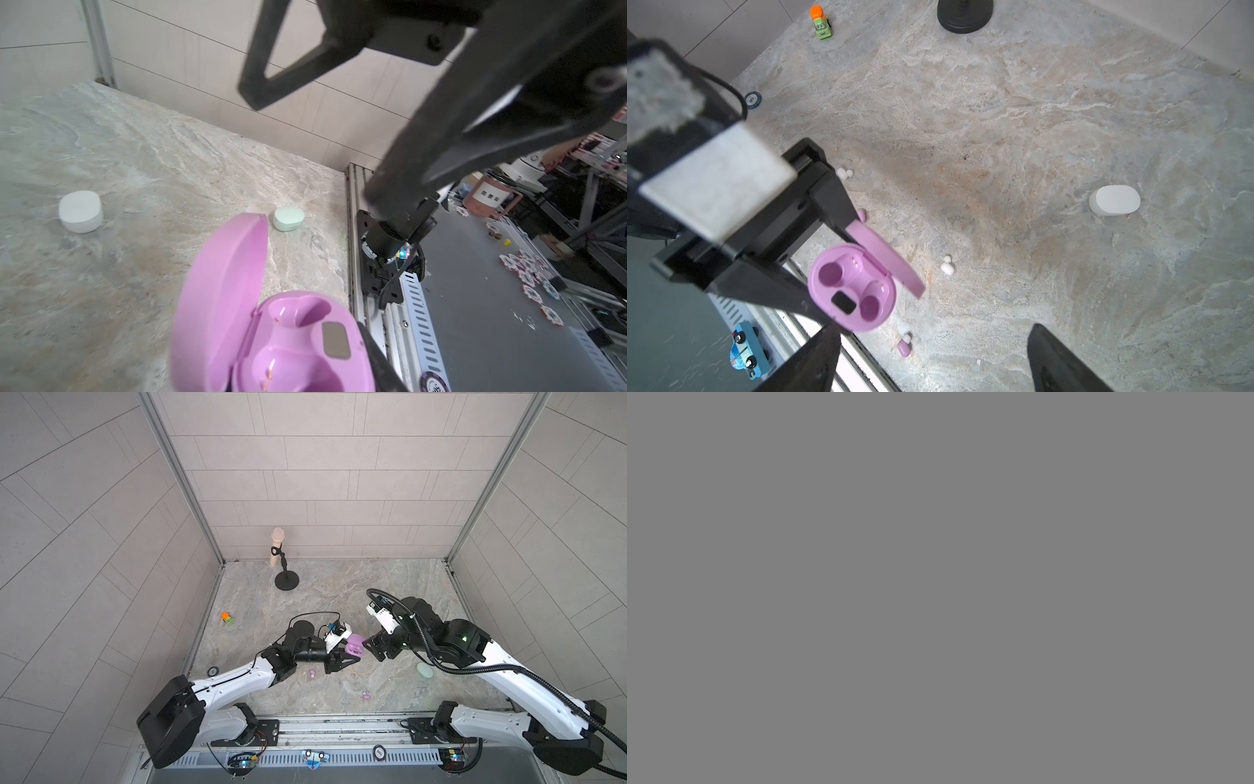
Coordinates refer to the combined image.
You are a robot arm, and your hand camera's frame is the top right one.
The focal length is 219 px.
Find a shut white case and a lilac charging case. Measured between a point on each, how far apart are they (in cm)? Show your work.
Shut white case: at (1115, 199), depth ≈ 31.8 cm
Lilac charging case: at (852, 288), depth ≈ 13.4 cm
Offset across the image ≈ 32.3 cm
Depth offset = 31.8 - 13.4 = 18.4 cm
Distance = √(offset across the image² + depth offset²) = √(32.3² + 18.4²) = 37.2 cm
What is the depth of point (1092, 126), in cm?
37.4
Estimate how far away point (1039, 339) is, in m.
0.083
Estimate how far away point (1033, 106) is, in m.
0.395
